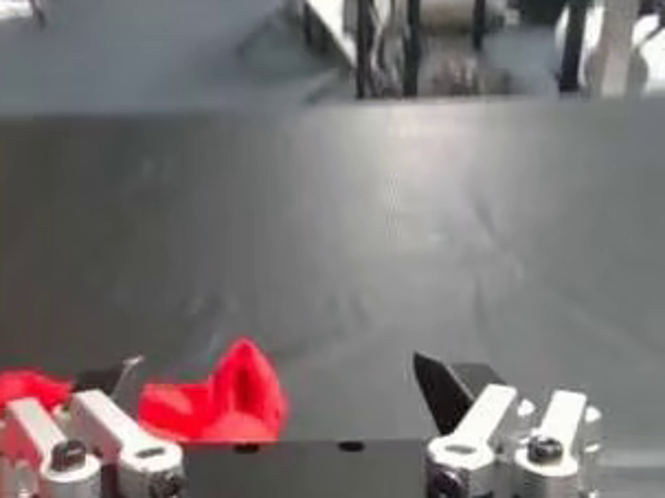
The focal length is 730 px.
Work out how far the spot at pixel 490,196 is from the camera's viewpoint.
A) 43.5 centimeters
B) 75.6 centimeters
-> A
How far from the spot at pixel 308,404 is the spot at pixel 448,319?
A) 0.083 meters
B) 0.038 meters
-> A
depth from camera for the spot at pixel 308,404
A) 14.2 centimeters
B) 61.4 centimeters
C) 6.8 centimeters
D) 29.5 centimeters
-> D
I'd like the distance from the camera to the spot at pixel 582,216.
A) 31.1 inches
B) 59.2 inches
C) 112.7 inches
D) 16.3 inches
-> D
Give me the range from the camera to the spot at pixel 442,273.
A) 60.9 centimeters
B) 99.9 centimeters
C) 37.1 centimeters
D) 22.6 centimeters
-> C
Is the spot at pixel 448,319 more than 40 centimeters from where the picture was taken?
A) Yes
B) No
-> B
